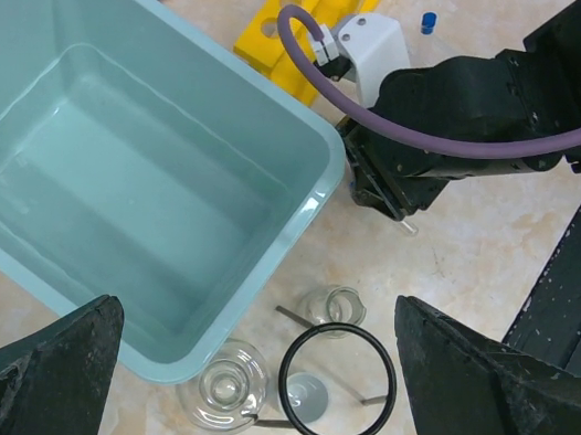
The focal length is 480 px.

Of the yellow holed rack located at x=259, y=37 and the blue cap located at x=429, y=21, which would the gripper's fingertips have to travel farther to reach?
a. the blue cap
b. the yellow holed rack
a

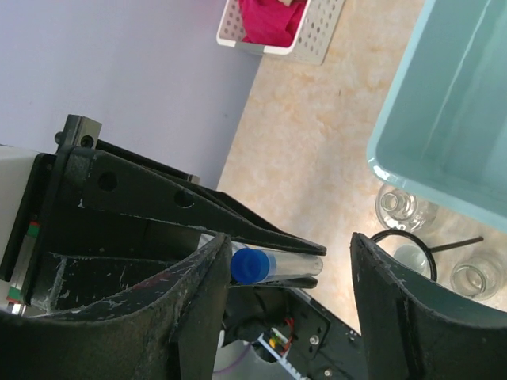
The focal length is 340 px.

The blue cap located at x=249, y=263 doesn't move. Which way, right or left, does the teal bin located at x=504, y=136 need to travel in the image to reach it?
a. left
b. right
a

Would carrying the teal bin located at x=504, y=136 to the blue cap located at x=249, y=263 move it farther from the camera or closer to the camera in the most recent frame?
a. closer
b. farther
a

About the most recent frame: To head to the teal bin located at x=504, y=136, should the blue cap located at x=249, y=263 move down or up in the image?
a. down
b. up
b

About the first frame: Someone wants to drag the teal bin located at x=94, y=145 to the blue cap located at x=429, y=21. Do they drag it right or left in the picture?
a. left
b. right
b

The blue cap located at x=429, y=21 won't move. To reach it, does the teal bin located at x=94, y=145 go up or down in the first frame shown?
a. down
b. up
b

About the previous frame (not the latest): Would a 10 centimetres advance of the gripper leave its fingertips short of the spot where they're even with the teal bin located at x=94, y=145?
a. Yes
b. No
a

